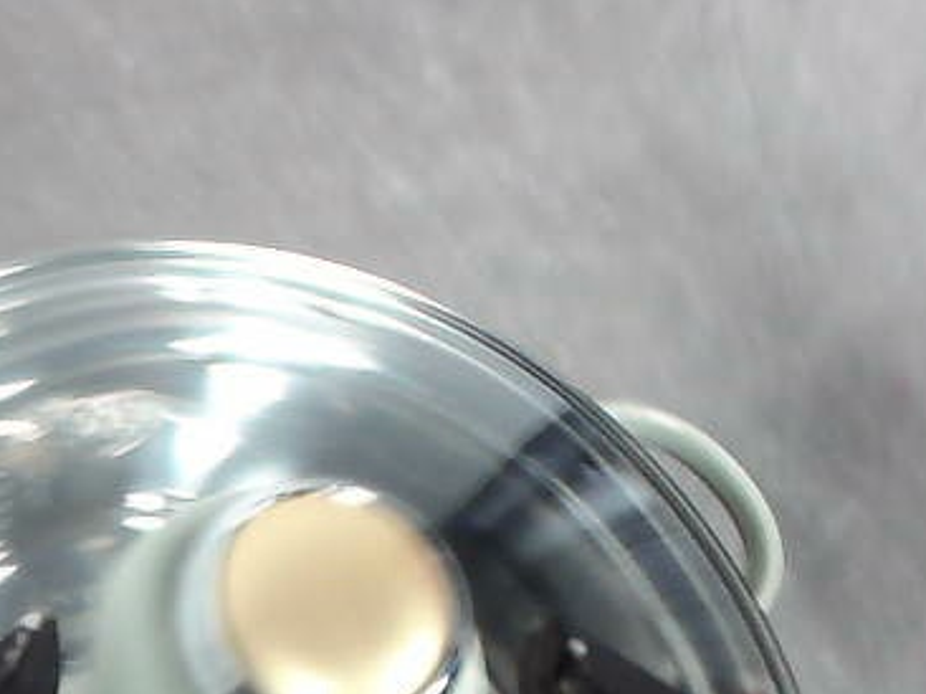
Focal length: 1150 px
Is the pointing axis of your fingers within 2 inches of the pale-green knob at <317, 685>? Reply YES or NO.
YES
What distance is the pale-green knob at <317, 685> from the camera at (inches)? A rough figure will do.
7
